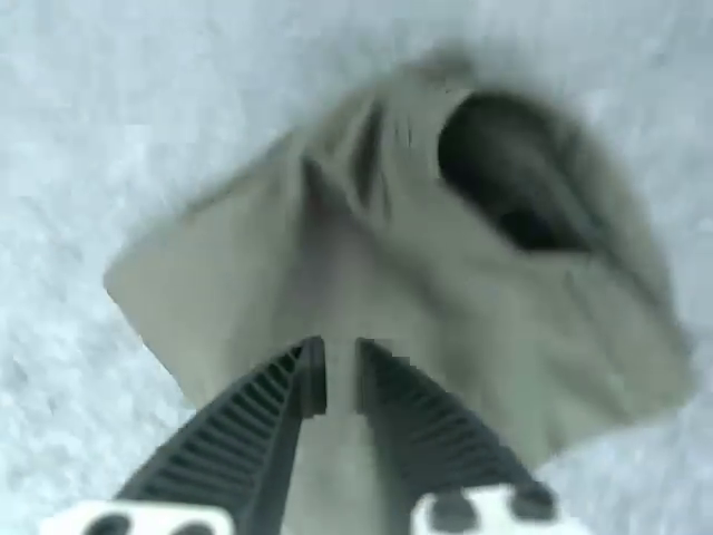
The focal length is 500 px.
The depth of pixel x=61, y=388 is 8.6 in.
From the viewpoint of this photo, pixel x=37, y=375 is 8.6 in away.
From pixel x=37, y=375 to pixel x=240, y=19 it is 6.8 in.
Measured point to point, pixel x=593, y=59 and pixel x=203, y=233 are 6.7 in apart.
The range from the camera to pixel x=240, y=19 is 8.1 in.
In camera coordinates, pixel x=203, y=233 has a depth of 8.1 in.
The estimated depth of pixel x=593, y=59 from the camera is 7.8 in.
